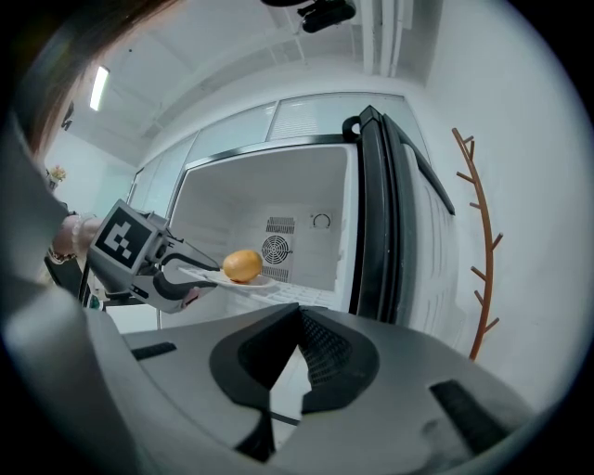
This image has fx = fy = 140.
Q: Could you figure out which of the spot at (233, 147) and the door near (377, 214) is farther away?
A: spot at (233, 147)
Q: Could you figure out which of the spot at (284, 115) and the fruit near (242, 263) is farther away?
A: spot at (284, 115)
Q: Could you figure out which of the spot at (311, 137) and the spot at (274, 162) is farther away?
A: spot at (274, 162)
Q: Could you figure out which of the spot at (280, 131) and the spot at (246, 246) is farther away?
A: spot at (280, 131)
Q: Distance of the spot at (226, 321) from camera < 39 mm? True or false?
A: false
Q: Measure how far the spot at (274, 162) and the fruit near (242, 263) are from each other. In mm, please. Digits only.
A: 182
